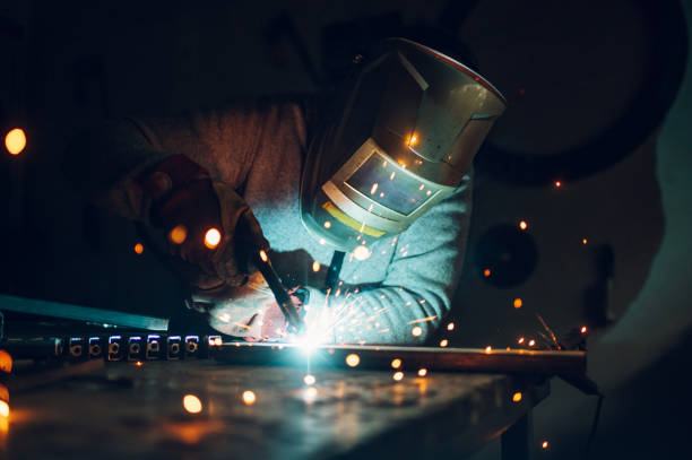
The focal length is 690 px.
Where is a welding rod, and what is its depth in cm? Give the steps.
Pixel: (279, 293)
Endpoints: (258, 252), (301, 331)
Size in pixels = √((301 − 258)² + (331 − 252)²) = 90 px
True size ≈ 12.9 cm
Depth = focal length × true size / size in pixels = 690 × 12.9 / 90 = 98.9 cm
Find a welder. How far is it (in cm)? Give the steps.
Pixel: (313, 197)
Endpoints: (89, 197), (469, 183)
Size in pixels = √((469 − 89)² + (197 − 183)²) = 380 px
True size ≈ 59.0 cm
Depth = focal length × true size / size in pixels = 690 × 59.0 / 380 = 107.1 cm
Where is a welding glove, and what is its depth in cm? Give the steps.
Pixel: (202, 225)
Endpoints: (161, 162), (242, 284)
Size in pixels = √((242 − 161)² + (284 − 162)²) = 146 px
True size ≈ 20.3 cm
Depth = focal length × true size / size in pixels = 690 × 20.3 / 146 = 95.9 cm
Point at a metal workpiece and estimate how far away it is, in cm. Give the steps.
Pixel: (407, 359)
Endpoints: (217, 353), (584, 363)
Size in pixels = √((584 − 217)² + (363 − 353)²) = 367 px
True size ≈ 45.4 cm
Depth = focal length × true size / size in pixels = 690 × 45.4 / 367 = 85.4 cm
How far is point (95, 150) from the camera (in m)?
1.101
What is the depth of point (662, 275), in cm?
154.2
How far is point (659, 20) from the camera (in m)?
1.509
